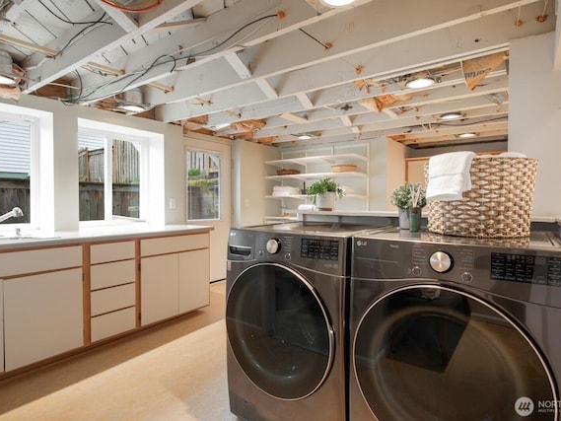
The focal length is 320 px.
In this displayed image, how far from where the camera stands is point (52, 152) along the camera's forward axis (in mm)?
2929

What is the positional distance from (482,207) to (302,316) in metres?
0.84

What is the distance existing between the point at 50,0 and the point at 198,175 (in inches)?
111

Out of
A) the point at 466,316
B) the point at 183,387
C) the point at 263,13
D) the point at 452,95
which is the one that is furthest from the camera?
the point at 452,95

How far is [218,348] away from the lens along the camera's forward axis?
8.54 feet

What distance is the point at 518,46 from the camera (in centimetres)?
169

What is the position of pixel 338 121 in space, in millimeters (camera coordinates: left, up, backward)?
(-718, 1088, -3908)

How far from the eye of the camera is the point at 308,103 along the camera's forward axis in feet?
10.0

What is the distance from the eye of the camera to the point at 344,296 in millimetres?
1256

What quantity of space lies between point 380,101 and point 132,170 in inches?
114

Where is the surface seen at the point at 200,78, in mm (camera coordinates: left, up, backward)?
(670, 1115, -2727)

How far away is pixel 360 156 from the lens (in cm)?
463

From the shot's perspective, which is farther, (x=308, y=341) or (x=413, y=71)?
(x=413, y=71)

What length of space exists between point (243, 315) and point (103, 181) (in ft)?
9.00

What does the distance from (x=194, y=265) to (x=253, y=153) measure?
2.26 meters

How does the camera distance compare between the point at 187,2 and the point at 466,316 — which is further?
the point at 187,2

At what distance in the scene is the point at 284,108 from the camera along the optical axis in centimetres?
335

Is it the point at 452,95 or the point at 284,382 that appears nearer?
the point at 284,382

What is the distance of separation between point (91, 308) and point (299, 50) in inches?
96.7

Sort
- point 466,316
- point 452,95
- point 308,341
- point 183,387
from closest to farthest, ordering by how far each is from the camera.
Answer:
1. point 466,316
2. point 308,341
3. point 183,387
4. point 452,95

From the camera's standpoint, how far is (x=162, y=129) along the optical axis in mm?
3804

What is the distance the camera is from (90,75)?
2.88 m

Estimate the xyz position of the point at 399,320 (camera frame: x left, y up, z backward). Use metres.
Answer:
(-0.42, -0.39, -1.12)
